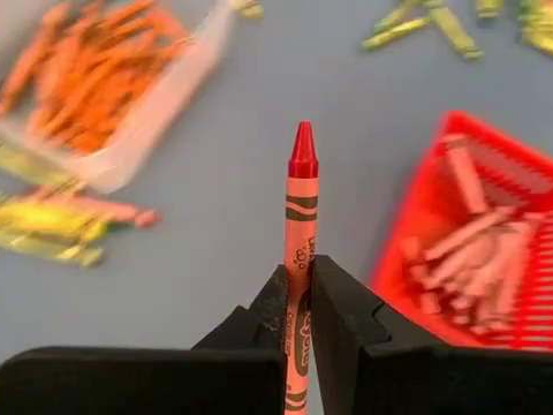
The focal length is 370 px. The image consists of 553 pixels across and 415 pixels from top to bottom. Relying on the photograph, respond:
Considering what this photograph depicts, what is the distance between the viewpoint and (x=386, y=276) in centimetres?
25.2

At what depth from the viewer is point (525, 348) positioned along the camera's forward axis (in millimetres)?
243

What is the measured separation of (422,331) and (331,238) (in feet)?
0.705

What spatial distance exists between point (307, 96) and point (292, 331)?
0.268m

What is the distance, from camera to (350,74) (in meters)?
0.347

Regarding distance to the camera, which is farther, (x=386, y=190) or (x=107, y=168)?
(x=386, y=190)

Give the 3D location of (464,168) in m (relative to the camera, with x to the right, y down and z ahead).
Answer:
(0.138, -0.028, 0.285)

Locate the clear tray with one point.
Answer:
[78, 81]

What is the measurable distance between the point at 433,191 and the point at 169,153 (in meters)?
0.208

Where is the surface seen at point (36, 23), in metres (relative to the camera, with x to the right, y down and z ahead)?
(-0.176, -0.135, 0.259)

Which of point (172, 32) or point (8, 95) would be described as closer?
point (8, 95)

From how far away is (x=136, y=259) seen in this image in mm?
242

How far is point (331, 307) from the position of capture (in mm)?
74

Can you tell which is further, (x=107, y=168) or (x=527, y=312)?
(x=527, y=312)

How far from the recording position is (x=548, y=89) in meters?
0.394

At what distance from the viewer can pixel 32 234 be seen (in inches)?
8.98

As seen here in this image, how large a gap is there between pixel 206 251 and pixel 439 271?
16.3 cm

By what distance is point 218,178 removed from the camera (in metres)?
0.278

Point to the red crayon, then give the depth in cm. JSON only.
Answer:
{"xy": [300, 232], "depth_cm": 9.3}
